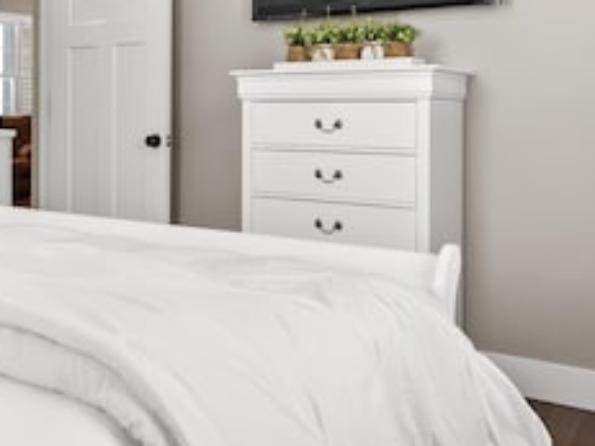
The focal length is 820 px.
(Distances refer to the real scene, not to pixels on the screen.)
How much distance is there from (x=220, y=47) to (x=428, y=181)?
4.33 ft

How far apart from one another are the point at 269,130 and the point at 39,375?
87.7 inches

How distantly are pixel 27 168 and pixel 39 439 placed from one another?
21.1 feet

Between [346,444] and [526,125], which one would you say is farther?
[526,125]

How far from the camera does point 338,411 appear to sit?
3.78ft

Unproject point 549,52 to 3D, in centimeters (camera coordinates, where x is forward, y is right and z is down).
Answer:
(300, 90, -62)

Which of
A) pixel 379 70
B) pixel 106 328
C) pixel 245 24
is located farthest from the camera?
pixel 245 24

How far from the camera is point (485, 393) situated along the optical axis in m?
1.53

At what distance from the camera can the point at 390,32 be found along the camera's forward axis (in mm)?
3062

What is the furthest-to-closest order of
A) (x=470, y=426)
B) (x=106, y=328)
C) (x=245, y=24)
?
(x=245, y=24)
(x=470, y=426)
(x=106, y=328)

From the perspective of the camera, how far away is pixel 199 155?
3.79m

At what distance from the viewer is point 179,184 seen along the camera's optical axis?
3.86 meters

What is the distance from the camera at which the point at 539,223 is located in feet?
10.2

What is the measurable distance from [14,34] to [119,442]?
8.49 m

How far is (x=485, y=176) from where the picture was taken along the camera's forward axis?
317cm

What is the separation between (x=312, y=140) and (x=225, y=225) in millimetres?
905

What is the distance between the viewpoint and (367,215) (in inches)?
117

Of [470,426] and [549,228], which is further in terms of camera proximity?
[549,228]

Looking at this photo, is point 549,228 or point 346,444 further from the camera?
point 549,228

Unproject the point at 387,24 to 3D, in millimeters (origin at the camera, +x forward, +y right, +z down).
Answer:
(3217, 351, -792)

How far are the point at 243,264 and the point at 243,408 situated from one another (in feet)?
2.04

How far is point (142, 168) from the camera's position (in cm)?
372

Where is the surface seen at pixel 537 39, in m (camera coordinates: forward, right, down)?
(3.02, 0.86, -0.67)
